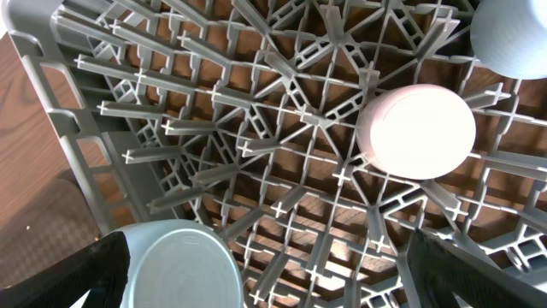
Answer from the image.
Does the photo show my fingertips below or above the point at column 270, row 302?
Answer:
Above
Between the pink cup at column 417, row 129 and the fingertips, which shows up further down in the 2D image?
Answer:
The fingertips
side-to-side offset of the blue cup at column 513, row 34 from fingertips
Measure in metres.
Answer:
0.139 m right
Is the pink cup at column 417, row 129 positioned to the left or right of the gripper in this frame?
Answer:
Right
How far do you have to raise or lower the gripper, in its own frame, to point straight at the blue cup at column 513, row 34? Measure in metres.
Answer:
0.067 m up
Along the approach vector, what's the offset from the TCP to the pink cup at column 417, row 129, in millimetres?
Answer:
85 mm
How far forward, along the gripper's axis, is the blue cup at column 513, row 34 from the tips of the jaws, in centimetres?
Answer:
10.2 cm
